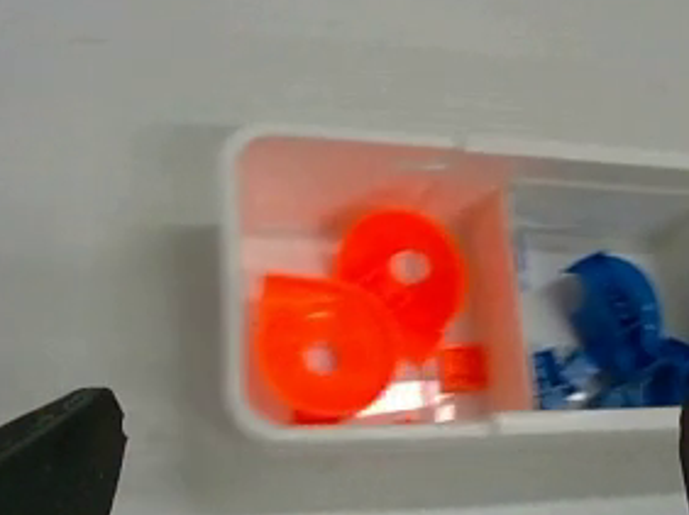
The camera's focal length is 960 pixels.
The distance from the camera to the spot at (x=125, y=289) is 329 millimetres.
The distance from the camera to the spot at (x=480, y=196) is 335 millimetres.
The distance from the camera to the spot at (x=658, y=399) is 344 millimetres.
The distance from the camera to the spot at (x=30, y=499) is 120 millimetres.
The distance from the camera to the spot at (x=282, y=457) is 319 millimetres.
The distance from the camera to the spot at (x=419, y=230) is 327 millimetres.
